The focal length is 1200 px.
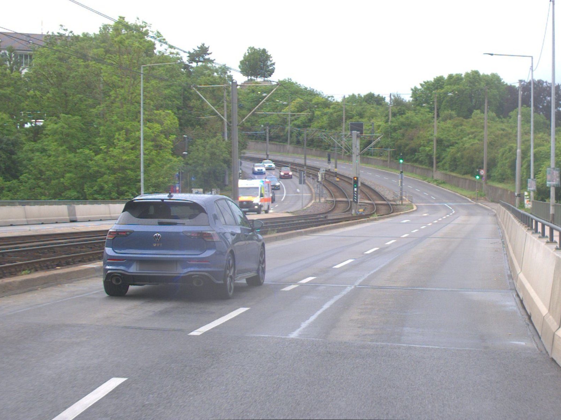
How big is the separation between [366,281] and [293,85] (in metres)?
32.1

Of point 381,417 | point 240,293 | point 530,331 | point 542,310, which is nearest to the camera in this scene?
point 381,417

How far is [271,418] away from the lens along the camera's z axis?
814 cm

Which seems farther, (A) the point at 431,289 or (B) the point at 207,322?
(A) the point at 431,289

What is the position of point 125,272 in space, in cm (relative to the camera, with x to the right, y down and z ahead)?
(-198, 79, 1534)

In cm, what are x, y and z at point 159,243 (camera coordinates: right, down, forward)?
(-155, 43, 1534)

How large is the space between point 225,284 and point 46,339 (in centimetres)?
404

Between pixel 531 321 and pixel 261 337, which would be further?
pixel 531 321

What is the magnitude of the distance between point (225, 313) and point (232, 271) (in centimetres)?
162

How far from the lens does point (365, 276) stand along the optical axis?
821 inches

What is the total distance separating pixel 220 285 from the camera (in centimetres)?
1544

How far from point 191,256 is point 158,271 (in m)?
0.50

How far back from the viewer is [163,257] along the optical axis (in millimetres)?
15321

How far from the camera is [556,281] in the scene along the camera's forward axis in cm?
1338

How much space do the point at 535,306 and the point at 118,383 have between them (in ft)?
26.2

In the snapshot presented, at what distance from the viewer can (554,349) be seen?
1174 centimetres

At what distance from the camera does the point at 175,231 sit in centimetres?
1529

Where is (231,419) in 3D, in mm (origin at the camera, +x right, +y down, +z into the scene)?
(-330, 1396, 8051)

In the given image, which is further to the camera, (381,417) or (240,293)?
(240,293)

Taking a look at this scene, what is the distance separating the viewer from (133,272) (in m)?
15.3

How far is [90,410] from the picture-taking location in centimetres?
814

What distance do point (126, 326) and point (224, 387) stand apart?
3.90 meters

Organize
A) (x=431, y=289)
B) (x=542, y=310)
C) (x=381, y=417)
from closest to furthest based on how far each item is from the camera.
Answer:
(x=381, y=417) < (x=542, y=310) < (x=431, y=289)
